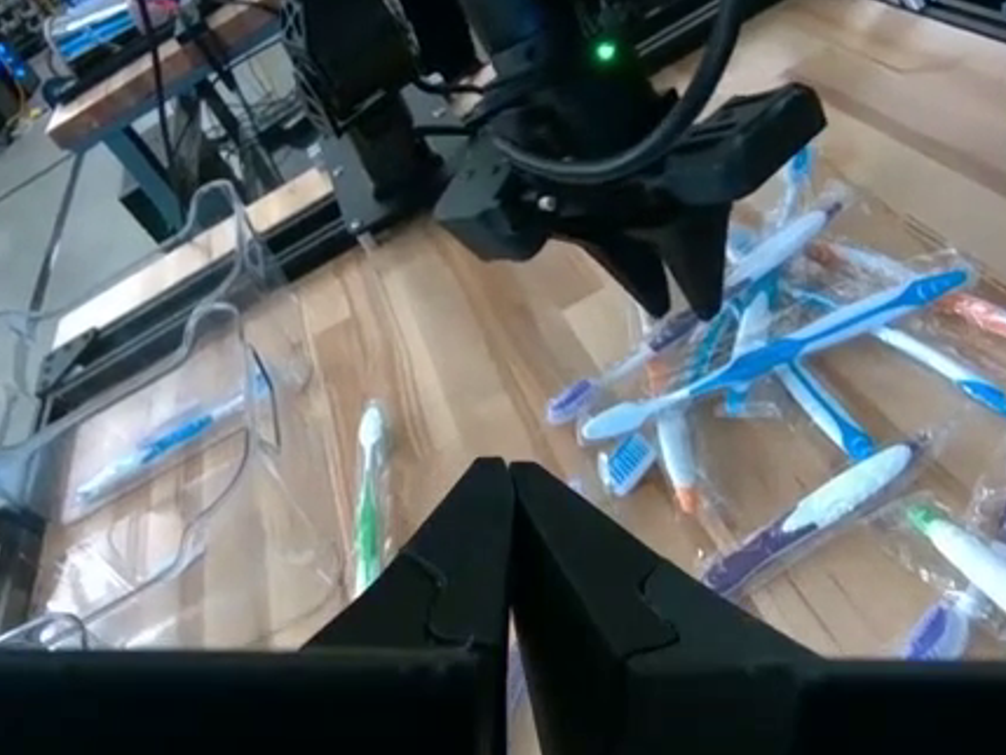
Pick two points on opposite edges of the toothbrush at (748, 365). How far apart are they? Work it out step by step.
True size ≈ 19.1 cm
Edge pixels: (582, 437), (966, 272)
Size in the image = √((966 − 582)² + (437 − 272)²) = 418 px
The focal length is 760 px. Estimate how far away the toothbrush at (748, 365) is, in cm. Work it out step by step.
Depth = focal length × true size ÷ size in the image = 760 × 19.1 ÷ 418 = 34.7 cm
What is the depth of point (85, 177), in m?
4.12
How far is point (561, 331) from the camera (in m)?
0.46
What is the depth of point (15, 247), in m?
3.85
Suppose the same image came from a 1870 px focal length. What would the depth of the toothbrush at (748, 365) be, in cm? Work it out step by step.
Depth = focal length × true size ÷ size in the image = 1870 × 19.1 ÷ 418 = 85.4 cm
